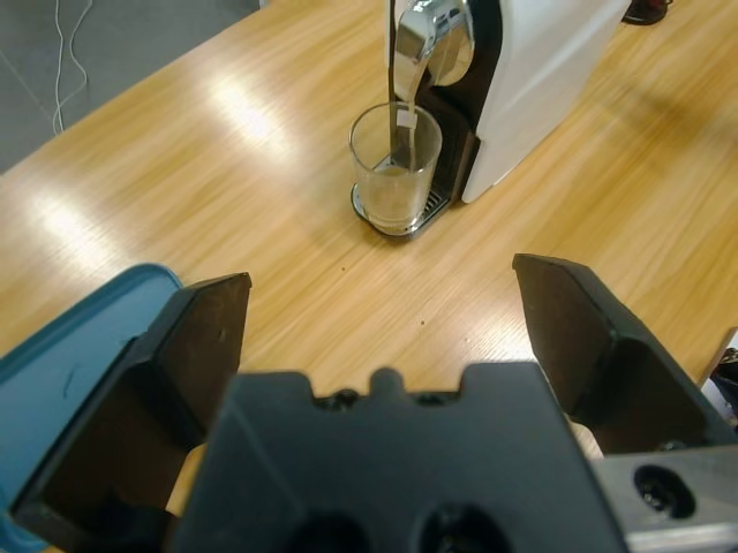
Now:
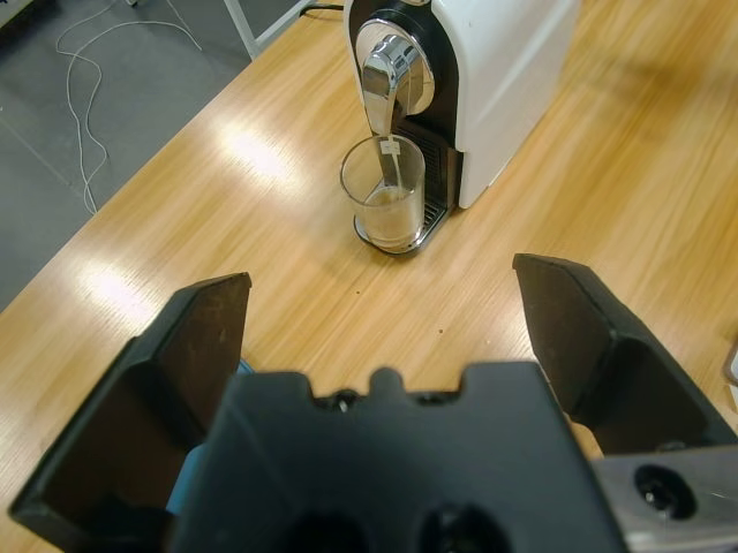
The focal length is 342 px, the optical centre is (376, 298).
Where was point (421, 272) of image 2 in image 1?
[412, 259]
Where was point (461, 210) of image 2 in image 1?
[463, 203]
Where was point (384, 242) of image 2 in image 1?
[380, 221]
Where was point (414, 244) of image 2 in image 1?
[410, 229]
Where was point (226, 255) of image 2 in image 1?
[205, 202]
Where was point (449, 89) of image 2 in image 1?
[484, 66]
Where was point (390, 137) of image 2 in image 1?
[411, 107]
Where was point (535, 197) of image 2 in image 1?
[536, 205]
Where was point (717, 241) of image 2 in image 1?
[699, 280]
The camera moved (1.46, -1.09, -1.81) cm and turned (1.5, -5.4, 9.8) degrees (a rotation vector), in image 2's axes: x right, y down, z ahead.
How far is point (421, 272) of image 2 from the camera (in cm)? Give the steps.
Same point in image 1: (412, 259)
Lens distortion: small
Without the rotation = (412, 259) rotated by (-1.5, 5.4, -9.8) degrees = (438, 259)
Shift in x = 438 - 421 = 17 px
Pixels from centre = 438 - 376 = 62 px
Depth = (focal length · move right - pixels from centre · move ahead) / shift = (342 · 1.46 - 62 · (-1.81)) / 17 = (499.32 - (-112.22)) / 17 = 611.54 / 17 = 36.0 cm
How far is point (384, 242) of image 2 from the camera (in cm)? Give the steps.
Same point in image 1: (380, 221)
Lens distortion: small
Without the rotation = (380, 221) rotated by (-1.5, 5.4, -9.8) degrees = (400, 228)
Shift in x = 400 - 384 = 16 px
Pixels from centre = 400 - 376 = 24 px
Depth = (focal length · move right - pixels from centre · move ahead) / shift = (342 · 1.46 - 24 · (-1.81)) / 16 = (499.32 - (-43.44)) / 16 = 542.76 / 16 = 33.9 cm
